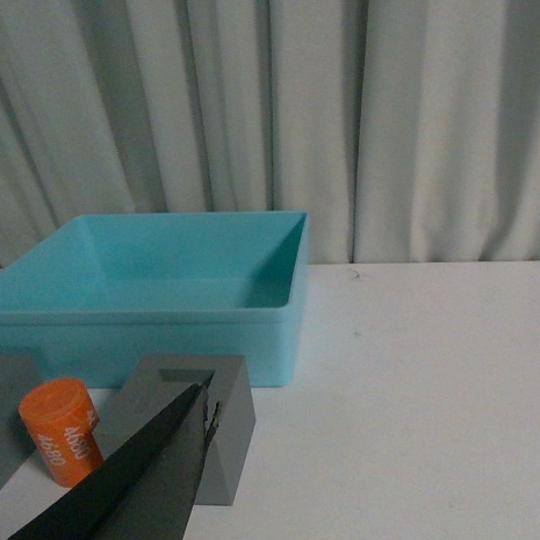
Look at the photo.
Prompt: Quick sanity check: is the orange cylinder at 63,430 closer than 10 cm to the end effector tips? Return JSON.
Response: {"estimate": false}

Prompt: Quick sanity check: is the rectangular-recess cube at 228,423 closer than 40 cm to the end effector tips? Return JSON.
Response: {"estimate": true}

